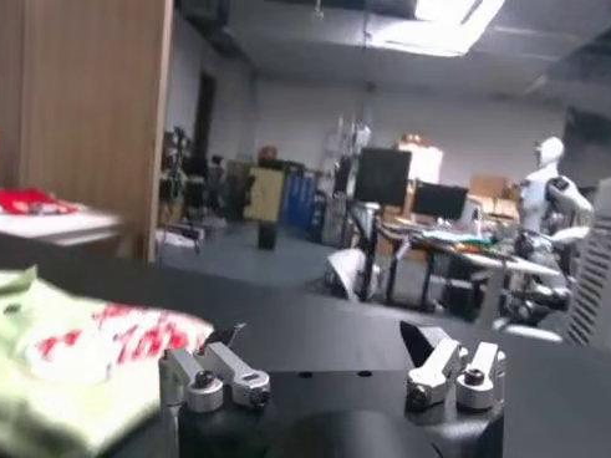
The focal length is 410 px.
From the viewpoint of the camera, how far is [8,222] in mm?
932

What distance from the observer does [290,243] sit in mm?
6000

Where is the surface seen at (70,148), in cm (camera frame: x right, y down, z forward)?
(-90.5, -30.9, 157.0)

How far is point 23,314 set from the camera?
356 mm

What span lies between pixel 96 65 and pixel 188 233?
12.853 ft

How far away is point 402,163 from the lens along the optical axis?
2.264 metres

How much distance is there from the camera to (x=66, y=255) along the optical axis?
71.8cm

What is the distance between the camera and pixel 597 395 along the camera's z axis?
18.40 inches

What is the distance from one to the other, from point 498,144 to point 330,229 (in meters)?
3.349

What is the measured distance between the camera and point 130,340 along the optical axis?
13.83 inches

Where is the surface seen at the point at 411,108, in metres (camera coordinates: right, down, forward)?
(1.878, -2.132, 7.299)

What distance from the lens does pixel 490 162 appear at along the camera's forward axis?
23.810ft

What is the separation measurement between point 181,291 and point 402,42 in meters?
5.825

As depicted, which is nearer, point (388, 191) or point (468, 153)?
point (388, 191)

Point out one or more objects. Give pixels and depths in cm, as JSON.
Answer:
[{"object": "shirt", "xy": [18, 355], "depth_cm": 30.5}]

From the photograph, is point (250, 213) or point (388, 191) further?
point (250, 213)

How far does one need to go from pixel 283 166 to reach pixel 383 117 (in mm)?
2009

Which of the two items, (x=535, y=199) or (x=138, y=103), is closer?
(x=138, y=103)
